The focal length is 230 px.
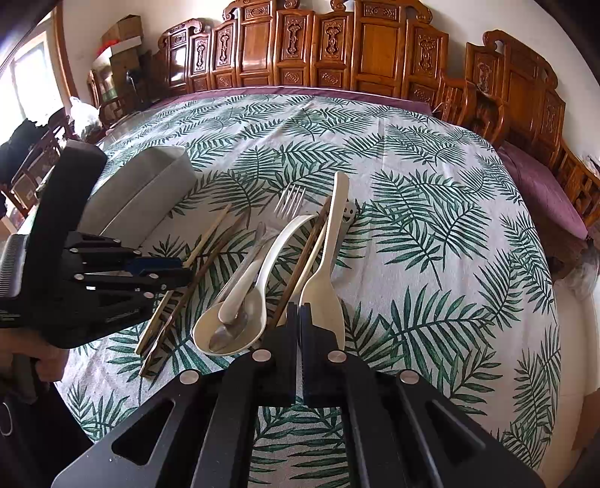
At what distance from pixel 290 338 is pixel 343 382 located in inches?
1.27

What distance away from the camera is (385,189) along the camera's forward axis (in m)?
0.272

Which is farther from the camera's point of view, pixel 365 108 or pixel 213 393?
pixel 365 108

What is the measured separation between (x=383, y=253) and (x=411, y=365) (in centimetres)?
10.8

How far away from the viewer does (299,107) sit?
0.472 meters

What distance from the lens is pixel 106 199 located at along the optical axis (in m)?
0.254

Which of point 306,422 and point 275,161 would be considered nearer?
point 306,422

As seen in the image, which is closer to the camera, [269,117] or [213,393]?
[213,393]

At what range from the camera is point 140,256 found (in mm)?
169

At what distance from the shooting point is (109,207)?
0.859 ft

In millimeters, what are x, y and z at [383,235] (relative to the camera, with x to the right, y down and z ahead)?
(88, -19, 227)

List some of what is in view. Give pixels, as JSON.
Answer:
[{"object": "cream plastic spoon", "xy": [330, 247]}]

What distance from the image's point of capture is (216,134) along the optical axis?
403 millimetres

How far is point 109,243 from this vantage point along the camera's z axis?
15.5cm

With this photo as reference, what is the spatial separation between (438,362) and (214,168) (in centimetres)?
37.0

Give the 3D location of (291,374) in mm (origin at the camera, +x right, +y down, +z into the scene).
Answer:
(-3, 43, 74)

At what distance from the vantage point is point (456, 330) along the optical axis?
16.1 cm

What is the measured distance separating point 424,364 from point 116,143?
0.893m
